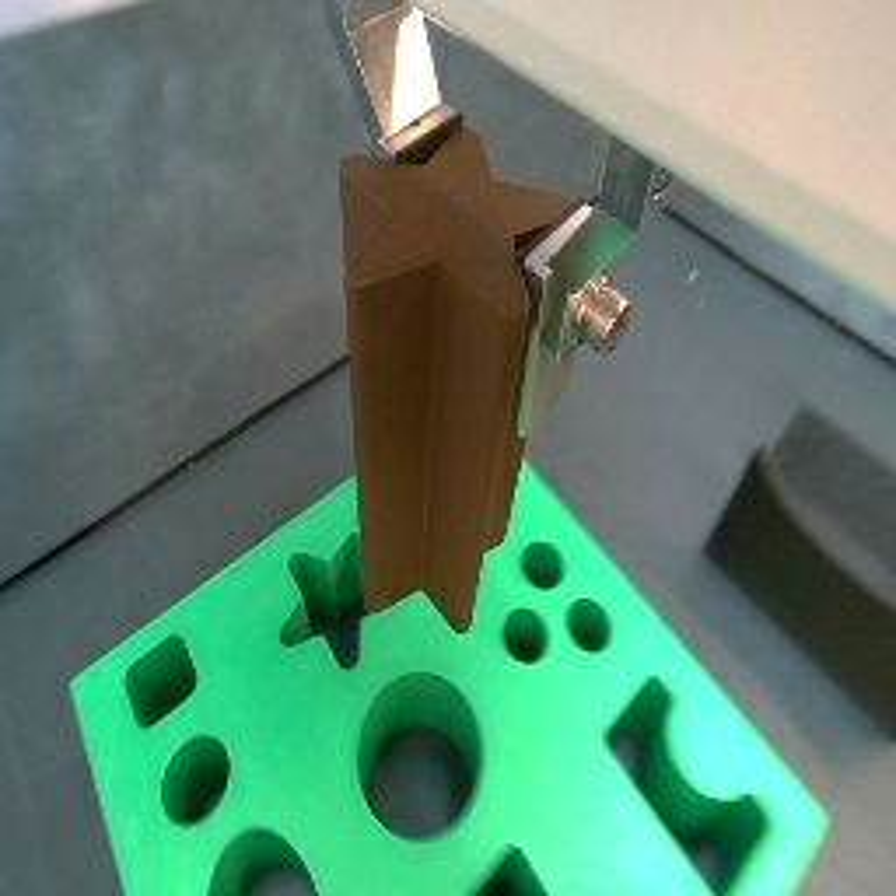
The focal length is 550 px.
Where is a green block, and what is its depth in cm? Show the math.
Location: (229, 743)
Opposite edges: (75, 682), (708, 682)
Apparent size = 708 − 75 = 633 px
True size ≈ 28.4 cm
Depth = focal length × true size ÷ apparent size = 550 × 28.4 ÷ 633 = 24.7 cm
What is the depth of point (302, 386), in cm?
40.7
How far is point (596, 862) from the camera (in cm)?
21.1
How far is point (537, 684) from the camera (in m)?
0.25
